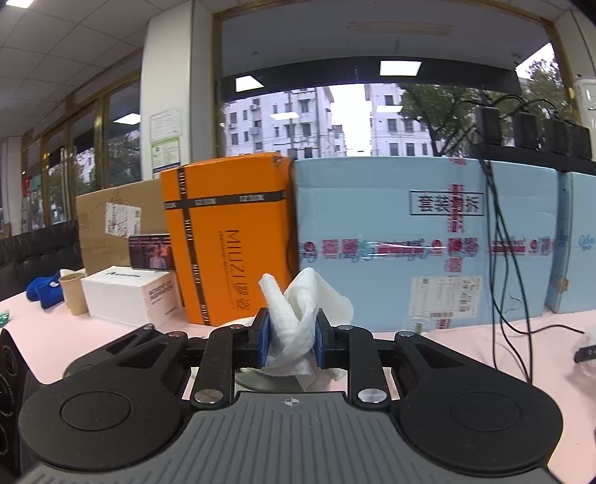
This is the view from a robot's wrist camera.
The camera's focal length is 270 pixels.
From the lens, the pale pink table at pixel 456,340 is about 38 cm away.
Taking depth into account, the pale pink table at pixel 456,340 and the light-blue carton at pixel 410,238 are 19 cm apart.
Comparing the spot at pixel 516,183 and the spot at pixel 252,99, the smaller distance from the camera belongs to the spot at pixel 516,183.
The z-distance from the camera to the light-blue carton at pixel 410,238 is 40 cm.
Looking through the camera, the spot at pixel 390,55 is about 292 cm away.
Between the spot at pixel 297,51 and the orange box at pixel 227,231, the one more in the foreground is the orange box at pixel 227,231.
